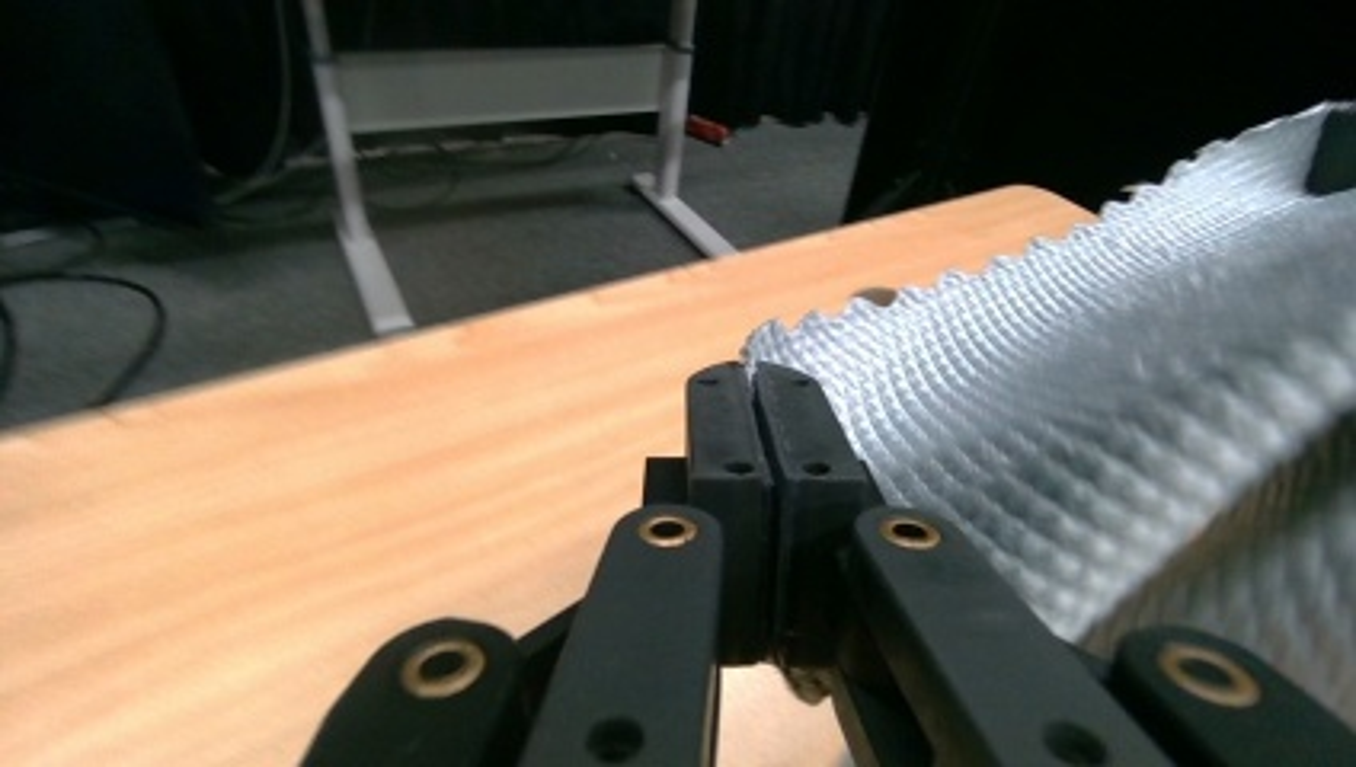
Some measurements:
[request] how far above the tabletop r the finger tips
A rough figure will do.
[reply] I'd estimate 0.13 m.
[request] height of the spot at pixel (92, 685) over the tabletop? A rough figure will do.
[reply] Its height is 0.00 m.
